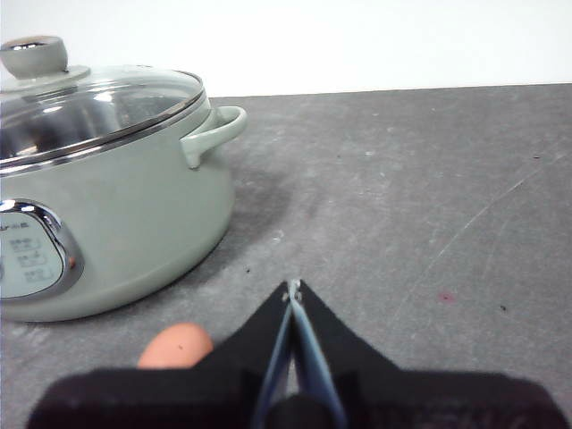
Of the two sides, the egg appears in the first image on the left.
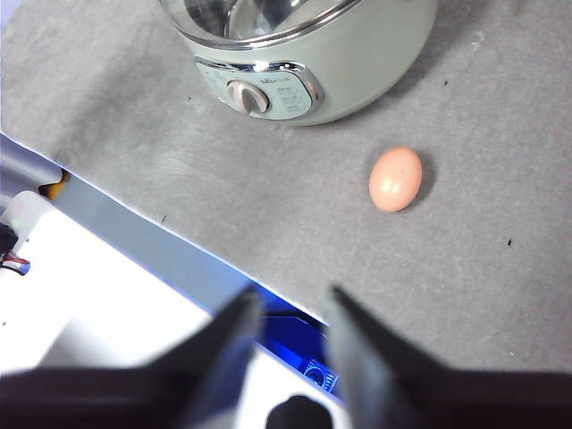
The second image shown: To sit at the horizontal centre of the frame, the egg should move left.
